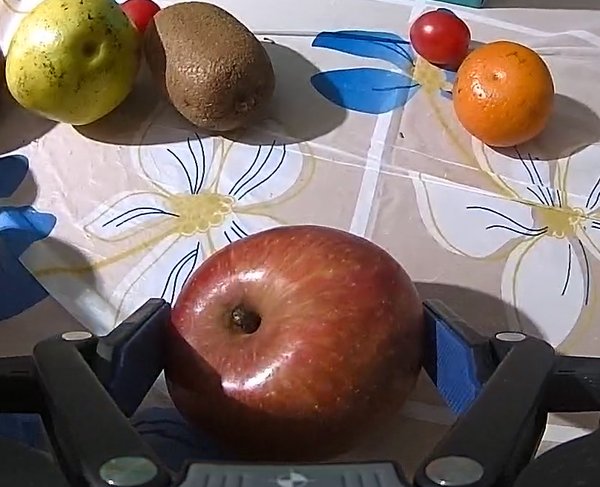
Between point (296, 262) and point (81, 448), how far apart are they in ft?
0.228

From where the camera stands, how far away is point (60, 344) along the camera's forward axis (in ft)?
0.318

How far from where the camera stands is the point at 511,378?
82mm

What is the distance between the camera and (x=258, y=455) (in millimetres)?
116

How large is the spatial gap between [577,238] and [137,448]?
183mm

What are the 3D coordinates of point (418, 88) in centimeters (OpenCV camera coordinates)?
(5.3, -6.8, 23.6)

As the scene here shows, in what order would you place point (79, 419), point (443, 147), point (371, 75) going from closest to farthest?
1. point (79, 419)
2. point (443, 147)
3. point (371, 75)

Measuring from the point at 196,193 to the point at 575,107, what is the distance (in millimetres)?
173

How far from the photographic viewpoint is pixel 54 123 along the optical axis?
237 mm

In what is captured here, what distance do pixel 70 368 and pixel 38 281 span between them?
0.414ft

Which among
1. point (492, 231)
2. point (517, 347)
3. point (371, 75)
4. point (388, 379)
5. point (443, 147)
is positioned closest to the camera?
point (517, 347)

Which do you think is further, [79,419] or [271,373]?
[271,373]

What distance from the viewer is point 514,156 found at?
21.5 centimetres

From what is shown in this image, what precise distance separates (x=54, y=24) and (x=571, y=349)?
0.739ft

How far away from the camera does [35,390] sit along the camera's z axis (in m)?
0.087

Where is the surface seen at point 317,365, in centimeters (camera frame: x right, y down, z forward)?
(0.4, 2.5, 11.1)

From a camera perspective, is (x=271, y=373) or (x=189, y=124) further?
(x=189, y=124)

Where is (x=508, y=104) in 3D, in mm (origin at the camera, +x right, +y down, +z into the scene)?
(78, -50, 191)

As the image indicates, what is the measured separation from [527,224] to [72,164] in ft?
0.619

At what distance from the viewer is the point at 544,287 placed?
187 mm

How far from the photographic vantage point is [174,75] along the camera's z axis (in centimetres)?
20.5

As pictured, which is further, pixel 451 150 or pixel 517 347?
pixel 451 150

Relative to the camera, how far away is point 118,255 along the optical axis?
20.2 centimetres
